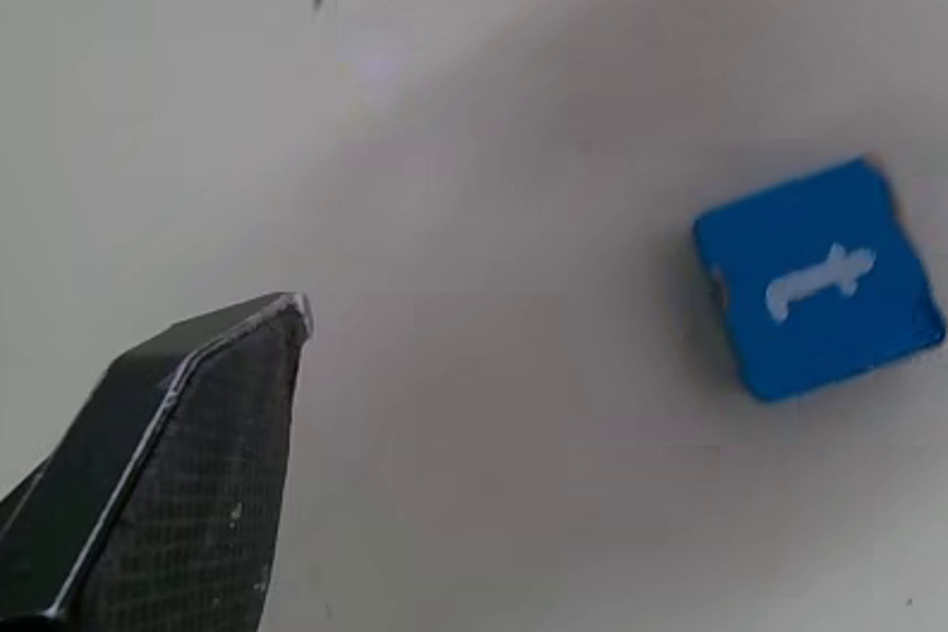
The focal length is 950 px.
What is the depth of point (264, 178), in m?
0.150
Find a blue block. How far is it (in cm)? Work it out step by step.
Pixel: (815, 266)
Edge pixels: (786, 186), (852, 373)
Span in pixels = sqrt((852 - 786)^2 + (373 - 186)^2) = 198 px
Real span ≈ 2.8 cm
Distance from the camera = focal length * real span / span in pixels = 950 * 2.8 / 198 = 13.4 cm
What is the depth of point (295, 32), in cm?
15.2
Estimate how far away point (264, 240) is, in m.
0.148
